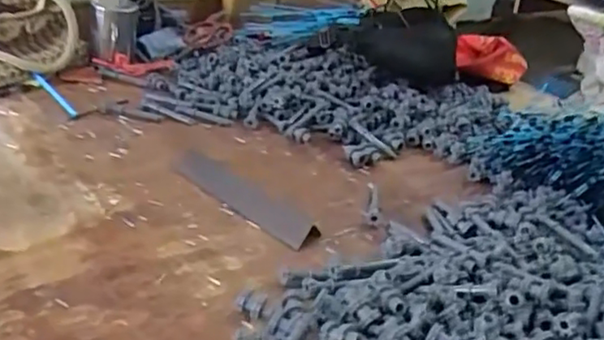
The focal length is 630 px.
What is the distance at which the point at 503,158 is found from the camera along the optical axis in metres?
1.03

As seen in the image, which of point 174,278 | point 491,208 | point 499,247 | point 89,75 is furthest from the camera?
point 89,75

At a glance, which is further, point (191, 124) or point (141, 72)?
point (141, 72)

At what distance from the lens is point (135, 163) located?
90.9 cm

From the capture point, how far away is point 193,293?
66.8 cm

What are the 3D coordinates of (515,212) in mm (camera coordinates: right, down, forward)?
(295, 58, 890)

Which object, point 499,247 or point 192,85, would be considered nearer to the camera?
point 499,247

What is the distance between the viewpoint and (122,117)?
1.04 metres

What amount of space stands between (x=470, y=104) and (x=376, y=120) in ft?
0.84

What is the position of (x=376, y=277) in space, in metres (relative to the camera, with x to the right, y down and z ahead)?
(0.079, 0.115, 0.687)

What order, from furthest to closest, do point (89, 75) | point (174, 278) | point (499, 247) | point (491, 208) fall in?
point (89, 75) → point (491, 208) → point (499, 247) → point (174, 278)

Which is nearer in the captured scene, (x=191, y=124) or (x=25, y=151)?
(x=25, y=151)

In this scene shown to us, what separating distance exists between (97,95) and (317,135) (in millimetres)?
391

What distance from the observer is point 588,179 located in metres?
0.92

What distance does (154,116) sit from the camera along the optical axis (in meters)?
1.06

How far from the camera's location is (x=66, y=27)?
117.3 centimetres

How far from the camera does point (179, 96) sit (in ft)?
3.69

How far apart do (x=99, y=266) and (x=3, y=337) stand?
4.99 inches

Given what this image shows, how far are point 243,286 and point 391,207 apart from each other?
304 millimetres

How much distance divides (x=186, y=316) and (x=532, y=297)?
0.36m

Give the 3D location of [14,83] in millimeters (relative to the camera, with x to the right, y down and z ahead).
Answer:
(-491, -148, 1063)

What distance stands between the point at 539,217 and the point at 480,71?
574 mm

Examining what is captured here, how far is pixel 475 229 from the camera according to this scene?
2.758 feet
